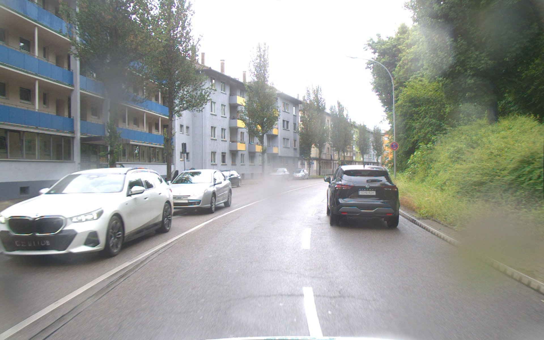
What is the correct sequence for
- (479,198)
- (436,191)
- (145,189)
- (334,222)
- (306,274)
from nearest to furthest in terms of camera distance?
1. (306,274)
2. (145,189)
3. (334,222)
4. (479,198)
5. (436,191)

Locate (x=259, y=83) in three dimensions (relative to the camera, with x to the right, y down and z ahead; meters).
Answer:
(-1.89, -8.69, 49.87)

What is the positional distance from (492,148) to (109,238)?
11570 mm

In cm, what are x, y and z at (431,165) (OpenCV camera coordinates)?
(761, -10, 2244)

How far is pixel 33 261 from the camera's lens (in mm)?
7260

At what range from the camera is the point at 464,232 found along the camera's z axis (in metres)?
10.2

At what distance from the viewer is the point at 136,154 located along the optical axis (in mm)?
39484

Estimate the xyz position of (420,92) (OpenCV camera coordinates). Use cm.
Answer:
(1160, -575, 3692)

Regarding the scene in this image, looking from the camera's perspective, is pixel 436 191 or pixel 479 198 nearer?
pixel 479 198

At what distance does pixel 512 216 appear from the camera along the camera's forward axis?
9.92 metres

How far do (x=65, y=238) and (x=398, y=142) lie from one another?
28.3 meters

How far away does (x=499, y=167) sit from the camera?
11930mm

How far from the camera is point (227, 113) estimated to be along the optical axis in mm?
55255

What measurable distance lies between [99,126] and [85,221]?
79.7 feet

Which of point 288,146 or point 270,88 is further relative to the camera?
point 288,146

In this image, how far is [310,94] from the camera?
238 feet

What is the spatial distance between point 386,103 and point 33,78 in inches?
1882

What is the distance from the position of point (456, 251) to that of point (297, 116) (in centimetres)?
7056

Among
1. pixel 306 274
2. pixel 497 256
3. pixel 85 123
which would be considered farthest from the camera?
pixel 85 123

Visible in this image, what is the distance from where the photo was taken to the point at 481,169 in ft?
43.2

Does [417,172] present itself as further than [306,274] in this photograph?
Yes

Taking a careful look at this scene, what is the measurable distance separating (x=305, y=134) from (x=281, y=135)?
144 inches

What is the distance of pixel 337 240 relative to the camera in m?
10.1
